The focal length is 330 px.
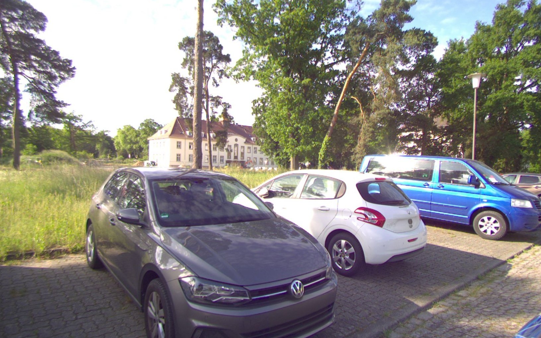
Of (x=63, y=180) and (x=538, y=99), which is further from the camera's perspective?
(x=538, y=99)

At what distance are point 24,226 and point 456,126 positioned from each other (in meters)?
48.7

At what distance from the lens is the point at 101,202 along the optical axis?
14.2ft

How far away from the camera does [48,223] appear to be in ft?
18.5

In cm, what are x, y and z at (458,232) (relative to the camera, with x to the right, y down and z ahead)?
(474, 154, 843)

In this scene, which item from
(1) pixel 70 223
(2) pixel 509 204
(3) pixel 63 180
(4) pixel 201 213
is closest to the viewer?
(4) pixel 201 213

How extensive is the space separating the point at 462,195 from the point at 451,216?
608mm

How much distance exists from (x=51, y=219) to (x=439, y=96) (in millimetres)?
49470

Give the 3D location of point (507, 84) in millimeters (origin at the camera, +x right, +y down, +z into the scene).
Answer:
(32259, -11189, 46055)

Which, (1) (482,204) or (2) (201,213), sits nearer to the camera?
(2) (201,213)

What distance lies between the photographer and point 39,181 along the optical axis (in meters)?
9.39

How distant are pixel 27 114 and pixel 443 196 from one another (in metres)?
44.4

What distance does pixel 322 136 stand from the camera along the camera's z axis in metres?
46.6

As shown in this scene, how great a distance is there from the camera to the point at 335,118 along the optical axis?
38.4 metres

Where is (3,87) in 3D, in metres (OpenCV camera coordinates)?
(-27.62, -8.08, 33.30)

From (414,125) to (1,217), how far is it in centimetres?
4749

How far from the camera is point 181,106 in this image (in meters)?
49.9

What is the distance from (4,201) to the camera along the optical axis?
7.24 meters

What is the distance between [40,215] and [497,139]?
2171 inches

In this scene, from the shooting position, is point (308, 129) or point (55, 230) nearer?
point (55, 230)

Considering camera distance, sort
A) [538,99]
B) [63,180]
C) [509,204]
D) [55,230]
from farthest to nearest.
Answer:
[538,99]
[63,180]
[509,204]
[55,230]

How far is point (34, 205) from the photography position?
23.7 feet

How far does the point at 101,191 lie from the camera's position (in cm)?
466
